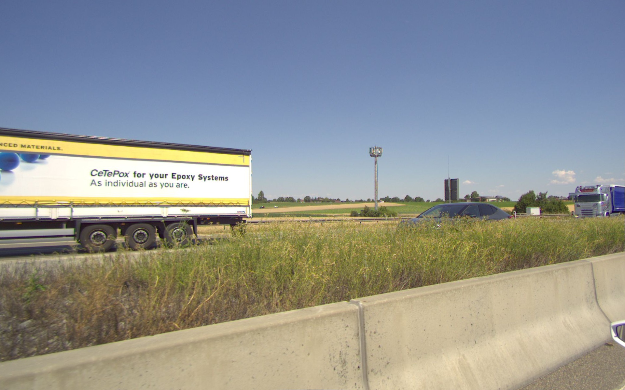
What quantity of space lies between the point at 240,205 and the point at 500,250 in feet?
37.1

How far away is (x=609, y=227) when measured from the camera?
6.22m

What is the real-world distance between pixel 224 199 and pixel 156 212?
8.68 feet

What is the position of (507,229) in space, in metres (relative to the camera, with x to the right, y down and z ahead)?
(2.81, 0.45, 4.66)

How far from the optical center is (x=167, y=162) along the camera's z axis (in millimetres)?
12430

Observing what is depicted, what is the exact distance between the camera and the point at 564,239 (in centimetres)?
510

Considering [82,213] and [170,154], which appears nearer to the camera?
[82,213]

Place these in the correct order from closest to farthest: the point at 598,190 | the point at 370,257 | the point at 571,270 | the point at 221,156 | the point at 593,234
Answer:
the point at 370,257 < the point at 571,270 < the point at 593,234 < the point at 221,156 < the point at 598,190

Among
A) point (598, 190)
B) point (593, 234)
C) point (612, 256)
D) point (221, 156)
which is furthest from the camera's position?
point (598, 190)

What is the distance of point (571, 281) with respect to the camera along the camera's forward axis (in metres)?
3.59

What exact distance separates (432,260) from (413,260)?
0.23 m

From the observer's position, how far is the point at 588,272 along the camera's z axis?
12.6 ft

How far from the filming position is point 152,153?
12.2 meters

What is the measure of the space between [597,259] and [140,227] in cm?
1395

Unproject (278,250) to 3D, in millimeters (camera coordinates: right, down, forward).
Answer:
(-359, 501, 3165)

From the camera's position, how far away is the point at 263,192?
14.3m

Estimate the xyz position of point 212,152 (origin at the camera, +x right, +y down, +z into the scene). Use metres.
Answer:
(-4.27, -1.79, 13.34)

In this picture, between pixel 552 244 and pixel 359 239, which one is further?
pixel 552 244

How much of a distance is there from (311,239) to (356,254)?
0.53m

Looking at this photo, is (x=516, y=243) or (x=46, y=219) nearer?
(x=516, y=243)

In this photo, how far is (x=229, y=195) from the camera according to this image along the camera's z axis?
44.7 ft

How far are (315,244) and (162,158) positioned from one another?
10.7 metres

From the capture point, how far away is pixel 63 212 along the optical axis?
1080 centimetres
